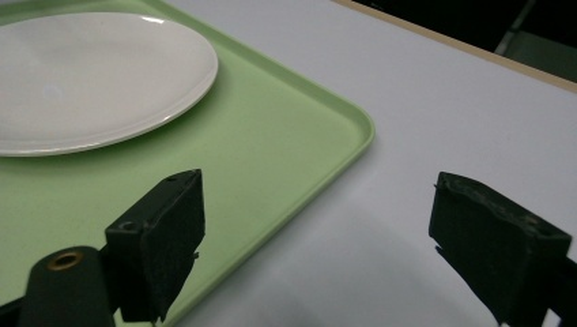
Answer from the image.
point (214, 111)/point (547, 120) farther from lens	Point (547, 120).
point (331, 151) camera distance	21.5 centimetres.
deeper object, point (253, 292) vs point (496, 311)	Point (253, 292).
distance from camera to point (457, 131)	25.1 centimetres.
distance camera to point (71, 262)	6.3 centimetres.
